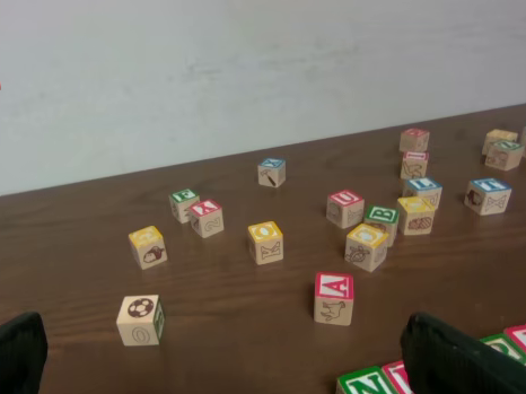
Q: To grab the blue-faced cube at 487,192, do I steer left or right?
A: Right
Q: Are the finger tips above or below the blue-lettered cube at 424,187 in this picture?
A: Below
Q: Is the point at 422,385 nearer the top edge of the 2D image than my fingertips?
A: No
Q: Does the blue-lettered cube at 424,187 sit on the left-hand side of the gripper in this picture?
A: No
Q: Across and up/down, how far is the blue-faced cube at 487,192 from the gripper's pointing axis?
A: 29.2 cm right, then 9.2 cm down
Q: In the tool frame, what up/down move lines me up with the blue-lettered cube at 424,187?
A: 9.6 cm down
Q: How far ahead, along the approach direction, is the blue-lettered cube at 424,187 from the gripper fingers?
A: 31.6 cm
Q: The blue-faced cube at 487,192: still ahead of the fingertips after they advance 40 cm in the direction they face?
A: No
